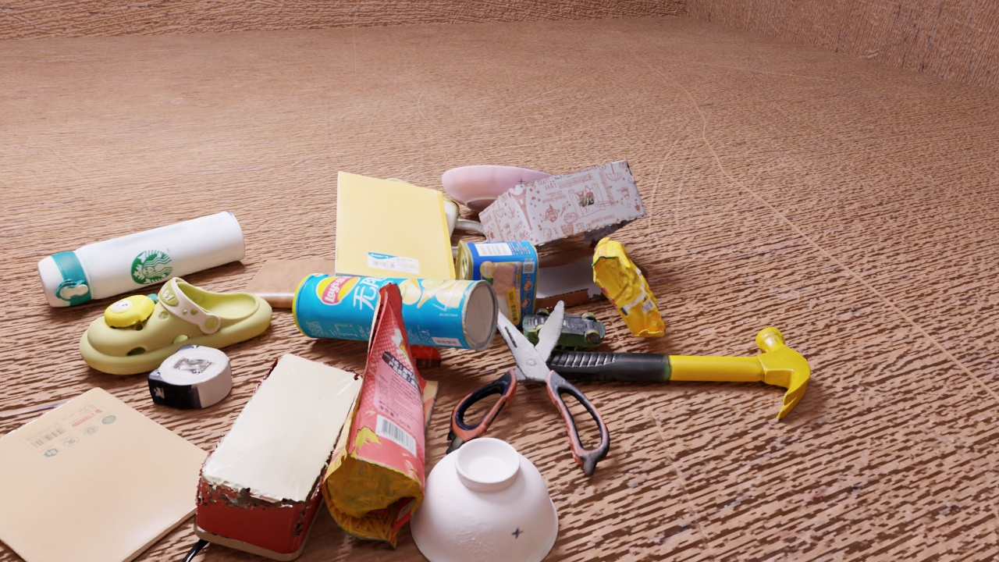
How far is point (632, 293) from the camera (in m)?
0.778
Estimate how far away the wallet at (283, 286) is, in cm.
88.0
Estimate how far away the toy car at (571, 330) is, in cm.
78.7
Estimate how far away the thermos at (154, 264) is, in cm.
86.4
